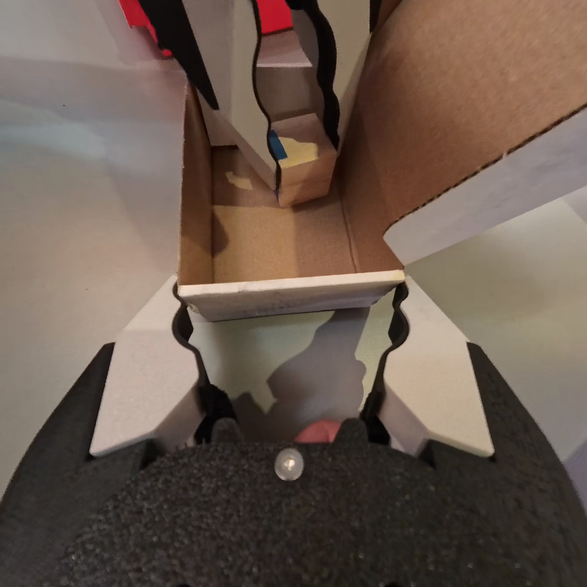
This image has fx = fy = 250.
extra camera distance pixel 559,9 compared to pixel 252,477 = 0.035m
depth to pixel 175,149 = 0.202m
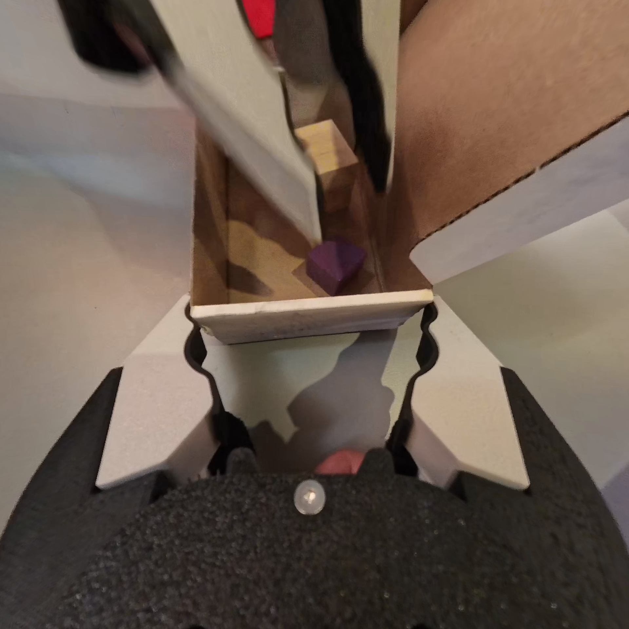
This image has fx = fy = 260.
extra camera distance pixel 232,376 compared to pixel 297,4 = 0.062m
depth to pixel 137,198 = 0.188m
